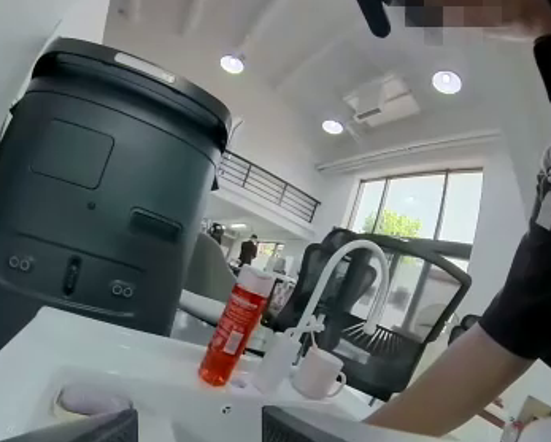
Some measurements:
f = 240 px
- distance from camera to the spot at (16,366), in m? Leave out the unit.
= 0.13
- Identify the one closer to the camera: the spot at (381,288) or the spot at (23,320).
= spot at (23,320)
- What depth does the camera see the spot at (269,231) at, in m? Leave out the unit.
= 6.84
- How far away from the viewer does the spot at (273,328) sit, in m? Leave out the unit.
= 1.55
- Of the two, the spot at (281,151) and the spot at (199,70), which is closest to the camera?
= spot at (199,70)
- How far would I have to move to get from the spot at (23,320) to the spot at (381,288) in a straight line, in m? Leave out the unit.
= 0.80
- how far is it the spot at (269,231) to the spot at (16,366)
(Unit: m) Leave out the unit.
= 6.72
